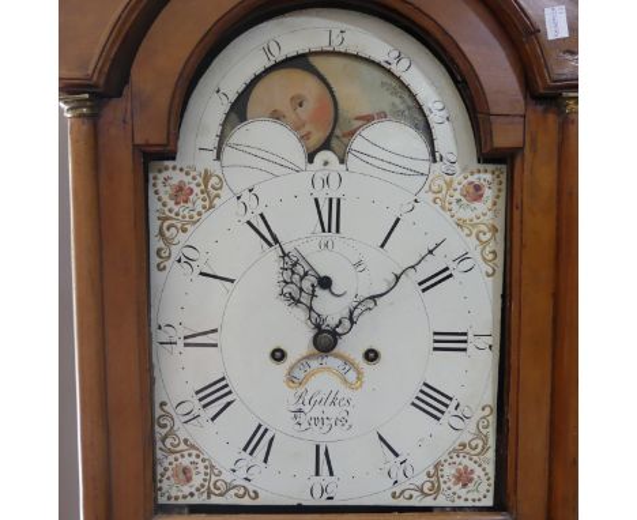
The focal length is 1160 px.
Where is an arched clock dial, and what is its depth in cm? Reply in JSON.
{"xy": [325, 275], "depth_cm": 101.4}
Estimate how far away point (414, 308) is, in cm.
101.9
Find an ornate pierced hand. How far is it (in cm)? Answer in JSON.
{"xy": [373, 298], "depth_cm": 101.6}
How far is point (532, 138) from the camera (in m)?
0.991
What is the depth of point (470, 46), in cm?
98.4
